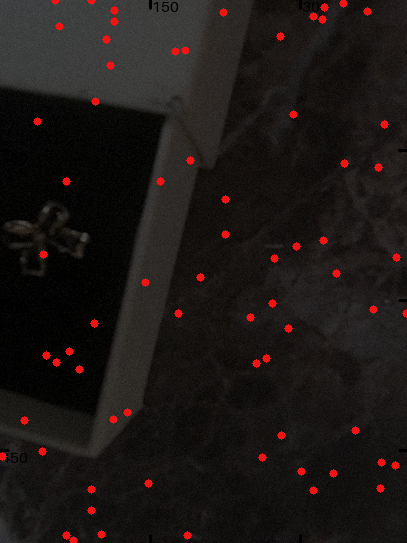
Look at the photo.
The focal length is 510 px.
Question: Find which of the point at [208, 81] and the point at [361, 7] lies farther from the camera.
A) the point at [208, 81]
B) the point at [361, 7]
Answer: B

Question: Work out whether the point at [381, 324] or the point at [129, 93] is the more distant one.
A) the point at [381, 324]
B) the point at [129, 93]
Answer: A

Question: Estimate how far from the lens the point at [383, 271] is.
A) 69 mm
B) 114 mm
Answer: B

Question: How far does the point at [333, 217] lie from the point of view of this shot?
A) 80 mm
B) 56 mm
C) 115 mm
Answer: C

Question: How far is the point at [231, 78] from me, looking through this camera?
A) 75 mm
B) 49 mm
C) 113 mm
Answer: C

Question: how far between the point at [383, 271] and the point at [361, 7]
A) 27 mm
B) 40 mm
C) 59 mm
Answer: C

